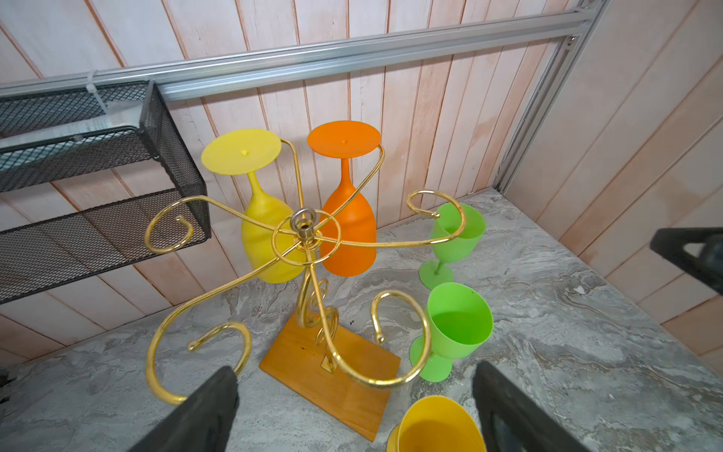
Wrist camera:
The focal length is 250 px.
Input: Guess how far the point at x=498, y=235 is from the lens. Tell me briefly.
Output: Somewhere near 61.7 cm.
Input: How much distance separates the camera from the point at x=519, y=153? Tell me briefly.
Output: Roughly 66.8 cm.
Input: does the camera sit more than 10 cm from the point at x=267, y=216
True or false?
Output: true
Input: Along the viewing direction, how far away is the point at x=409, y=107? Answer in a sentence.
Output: The point at x=409, y=107 sits about 47.7 cm away.
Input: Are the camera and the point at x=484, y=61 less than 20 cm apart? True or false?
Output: false
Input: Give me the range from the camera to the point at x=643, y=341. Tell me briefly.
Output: 46.3 cm, roughly.
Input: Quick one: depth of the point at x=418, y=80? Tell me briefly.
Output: Roughly 45.0 cm from the viewpoint.
